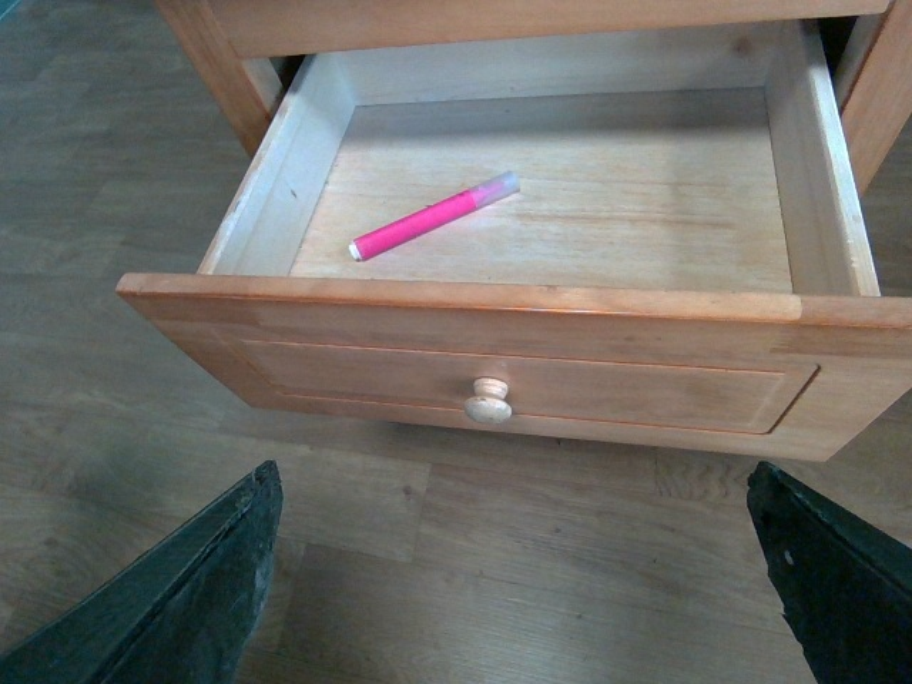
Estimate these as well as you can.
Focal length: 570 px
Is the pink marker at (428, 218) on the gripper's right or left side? Left, as far as I can tell.
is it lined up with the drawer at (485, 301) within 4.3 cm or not Yes.
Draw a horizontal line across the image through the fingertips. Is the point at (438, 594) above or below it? In the image, the point at (438, 594) is below the fingertips.
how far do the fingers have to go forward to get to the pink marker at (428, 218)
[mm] Roughly 324 mm ahead of the tips.
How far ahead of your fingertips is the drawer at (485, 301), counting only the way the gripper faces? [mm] Around 140 mm forward.
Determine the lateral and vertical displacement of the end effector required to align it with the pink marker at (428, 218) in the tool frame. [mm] Shift 30 mm left and 53 mm down.
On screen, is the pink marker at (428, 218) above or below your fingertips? The pink marker at (428, 218) appears above the fingertips in the image.
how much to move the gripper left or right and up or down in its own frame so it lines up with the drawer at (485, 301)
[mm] Move 3 mm right and 32 mm down.
